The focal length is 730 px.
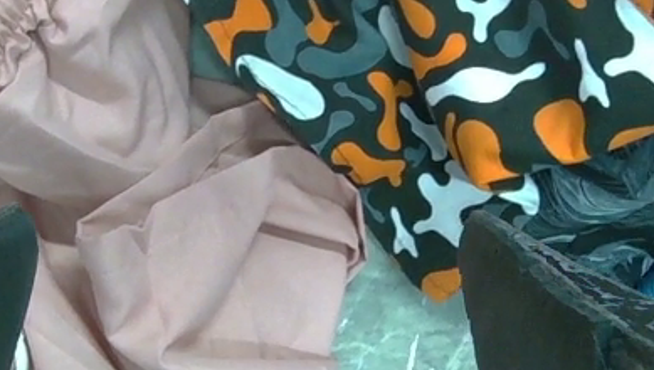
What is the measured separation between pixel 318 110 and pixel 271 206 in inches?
2.08

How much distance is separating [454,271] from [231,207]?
0.476 ft

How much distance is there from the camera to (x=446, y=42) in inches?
13.64

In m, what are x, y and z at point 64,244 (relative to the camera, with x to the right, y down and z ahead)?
(-0.110, 0.025, 0.300)

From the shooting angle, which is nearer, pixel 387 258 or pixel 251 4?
pixel 251 4

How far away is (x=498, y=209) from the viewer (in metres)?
0.369

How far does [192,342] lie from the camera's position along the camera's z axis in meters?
0.315

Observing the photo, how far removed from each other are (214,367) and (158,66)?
0.131 meters

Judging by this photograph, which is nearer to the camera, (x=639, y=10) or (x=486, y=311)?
(x=486, y=311)

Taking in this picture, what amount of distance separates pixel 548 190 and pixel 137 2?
22.5 cm

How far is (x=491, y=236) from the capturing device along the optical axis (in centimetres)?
13.1

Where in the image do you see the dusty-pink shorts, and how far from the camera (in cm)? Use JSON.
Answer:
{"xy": [137, 182], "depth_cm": 30.3}

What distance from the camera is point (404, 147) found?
390 mm

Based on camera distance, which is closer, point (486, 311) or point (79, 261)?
point (486, 311)

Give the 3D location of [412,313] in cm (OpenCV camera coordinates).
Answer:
(4.9, 7.4, 43.0)

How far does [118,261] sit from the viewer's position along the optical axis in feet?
0.941

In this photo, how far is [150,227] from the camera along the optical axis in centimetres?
30.3

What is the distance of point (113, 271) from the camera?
0.285 metres
